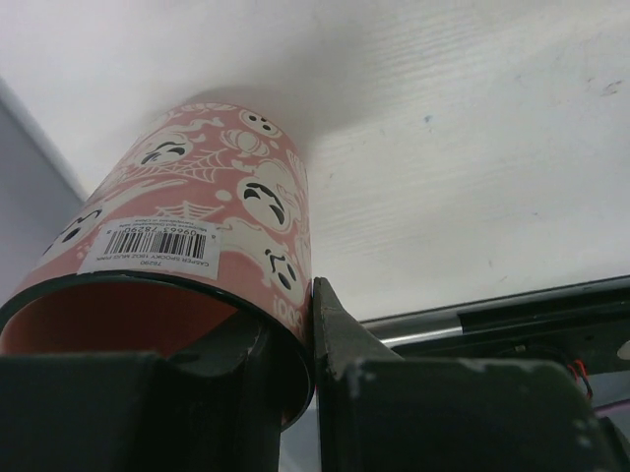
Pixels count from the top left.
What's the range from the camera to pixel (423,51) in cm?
17.6

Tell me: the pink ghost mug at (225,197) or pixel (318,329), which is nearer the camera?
pixel (318,329)

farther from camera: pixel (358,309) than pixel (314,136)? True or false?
true

